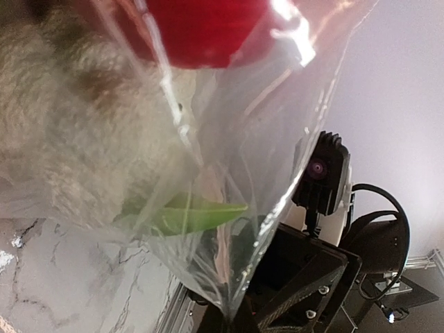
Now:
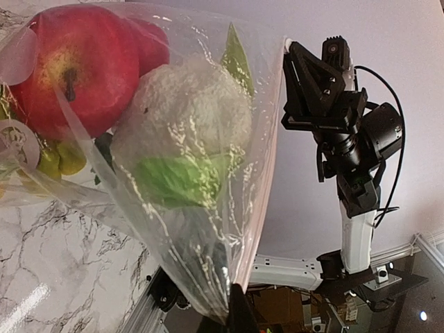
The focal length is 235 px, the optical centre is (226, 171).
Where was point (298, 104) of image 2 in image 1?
moved
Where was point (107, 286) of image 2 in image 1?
[145, 287]
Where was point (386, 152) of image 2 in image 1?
moved
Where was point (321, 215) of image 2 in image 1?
[362, 208]
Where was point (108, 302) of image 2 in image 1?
[144, 307]
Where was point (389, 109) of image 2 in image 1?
moved
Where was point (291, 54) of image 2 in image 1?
moved
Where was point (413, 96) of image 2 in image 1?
out of view
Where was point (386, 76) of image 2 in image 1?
out of view
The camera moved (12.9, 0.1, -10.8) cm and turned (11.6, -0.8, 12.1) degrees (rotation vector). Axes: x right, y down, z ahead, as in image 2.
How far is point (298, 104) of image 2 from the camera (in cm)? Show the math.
Same point in image 1: it moved, so can't triangulate
Depth ≈ 24.1 cm
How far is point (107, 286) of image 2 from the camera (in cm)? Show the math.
Same point in image 1: (145, 287)
Lens distortion: too large to triangulate
Depth ≈ 29.2 cm
